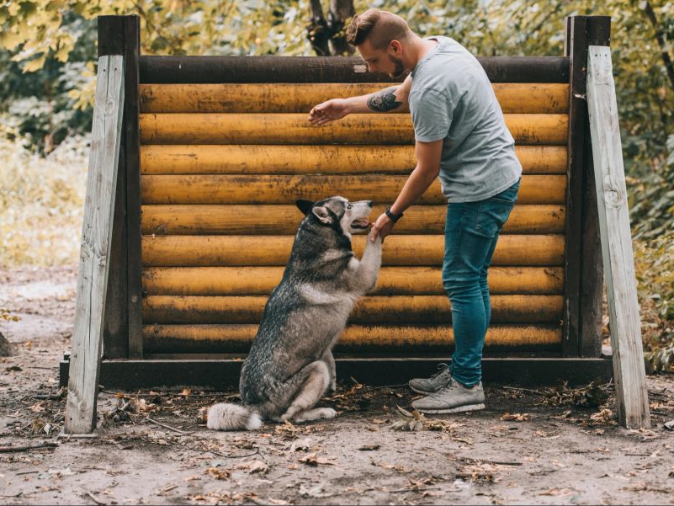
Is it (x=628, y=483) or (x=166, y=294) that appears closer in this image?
(x=628, y=483)

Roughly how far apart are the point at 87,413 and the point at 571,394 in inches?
127

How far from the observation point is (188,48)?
35.2ft

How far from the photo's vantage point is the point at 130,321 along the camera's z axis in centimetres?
544

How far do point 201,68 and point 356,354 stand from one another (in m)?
2.43

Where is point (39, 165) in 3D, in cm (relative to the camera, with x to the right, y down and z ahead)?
(-701, -207, 1724)

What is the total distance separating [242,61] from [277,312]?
192 cm

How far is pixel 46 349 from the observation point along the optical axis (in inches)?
280

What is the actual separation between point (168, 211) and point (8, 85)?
2174cm

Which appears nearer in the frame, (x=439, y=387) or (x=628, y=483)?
(x=628, y=483)

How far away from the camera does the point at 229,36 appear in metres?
10.9

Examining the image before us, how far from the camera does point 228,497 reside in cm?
339

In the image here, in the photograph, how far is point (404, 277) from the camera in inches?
217

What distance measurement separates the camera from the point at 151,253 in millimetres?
5462

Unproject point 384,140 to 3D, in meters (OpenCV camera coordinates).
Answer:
(0.35, -0.84, 5.42)

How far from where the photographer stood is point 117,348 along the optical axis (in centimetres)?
547

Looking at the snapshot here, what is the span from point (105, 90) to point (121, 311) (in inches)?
63.9

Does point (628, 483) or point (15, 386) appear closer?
point (628, 483)

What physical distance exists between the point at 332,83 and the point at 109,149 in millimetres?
1695

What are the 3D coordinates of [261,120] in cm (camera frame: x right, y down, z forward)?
(-56, -98, 542)

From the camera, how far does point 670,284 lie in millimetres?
6982
